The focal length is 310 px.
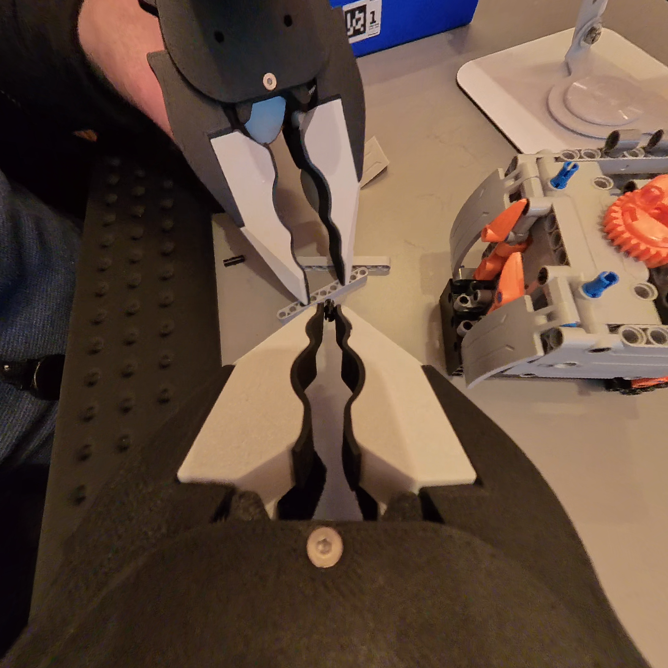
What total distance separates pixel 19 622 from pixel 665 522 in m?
0.328

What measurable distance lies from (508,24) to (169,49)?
1.306 feet

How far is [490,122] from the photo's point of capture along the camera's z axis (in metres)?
0.280

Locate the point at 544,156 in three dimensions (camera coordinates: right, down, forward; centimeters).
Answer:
(8.7, -7.3, 12.9)

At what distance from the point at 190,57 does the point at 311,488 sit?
0.211 meters

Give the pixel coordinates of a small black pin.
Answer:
(330, 310)

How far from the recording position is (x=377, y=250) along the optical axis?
234 millimetres

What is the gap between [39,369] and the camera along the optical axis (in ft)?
0.614

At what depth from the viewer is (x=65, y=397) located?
182 millimetres

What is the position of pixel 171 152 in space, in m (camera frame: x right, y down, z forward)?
(-0.141, -0.156, 0.263)

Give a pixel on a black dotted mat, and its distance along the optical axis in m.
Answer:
(129, 287), 0.210 m

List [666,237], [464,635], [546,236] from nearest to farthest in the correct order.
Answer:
[464,635] → [666,237] → [546,236]

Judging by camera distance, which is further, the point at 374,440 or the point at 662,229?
the point at 662,229

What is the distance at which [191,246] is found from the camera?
0.225 meters

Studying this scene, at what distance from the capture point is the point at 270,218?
0.544ft

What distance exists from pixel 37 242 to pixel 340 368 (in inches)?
9.23

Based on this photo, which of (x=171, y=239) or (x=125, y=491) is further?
(x=171, y=239)

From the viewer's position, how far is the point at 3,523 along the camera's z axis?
6.60 inches

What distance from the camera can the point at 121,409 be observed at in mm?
177
